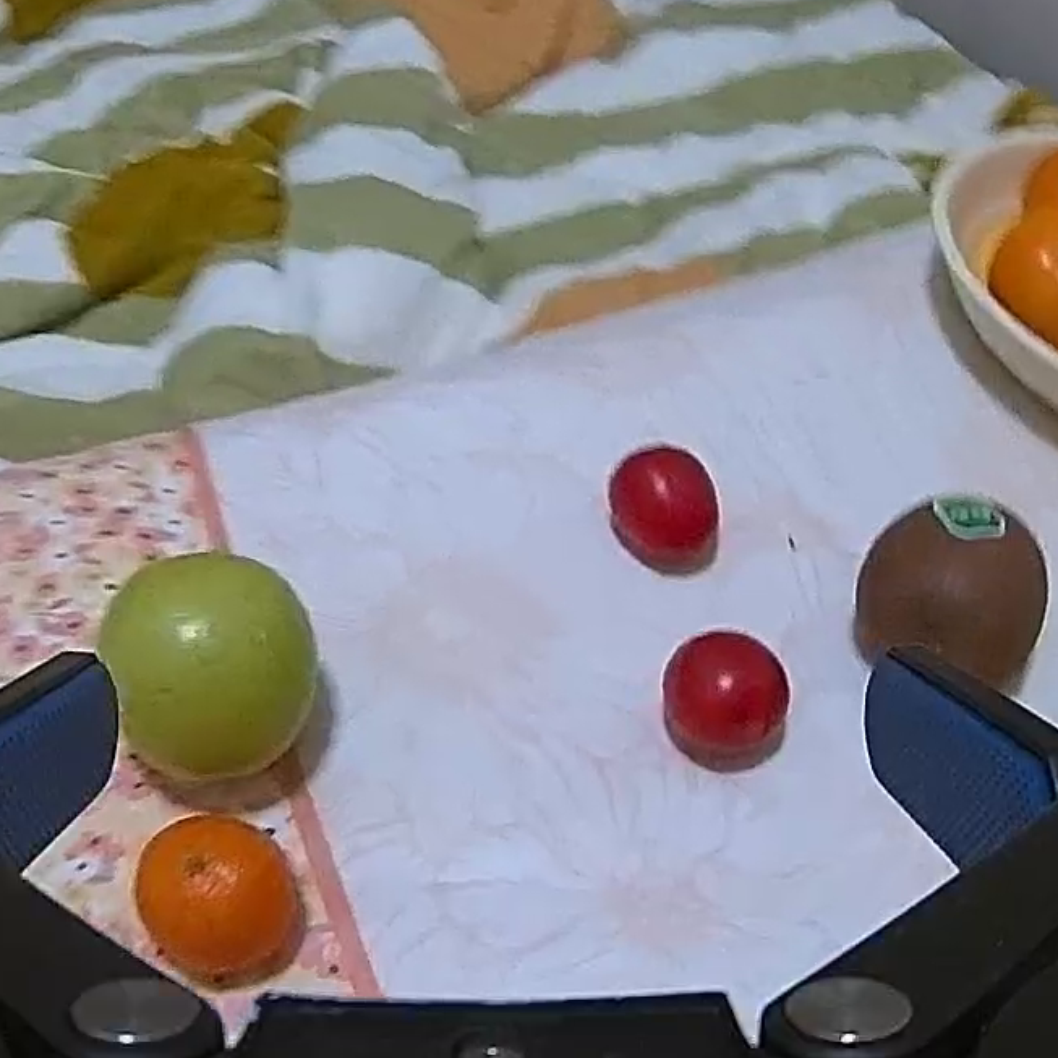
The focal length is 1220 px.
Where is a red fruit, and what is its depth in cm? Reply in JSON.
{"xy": [723, 692], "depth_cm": 28.7}
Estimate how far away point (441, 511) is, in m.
0.359
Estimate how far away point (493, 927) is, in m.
0.261
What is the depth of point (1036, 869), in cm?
7.6
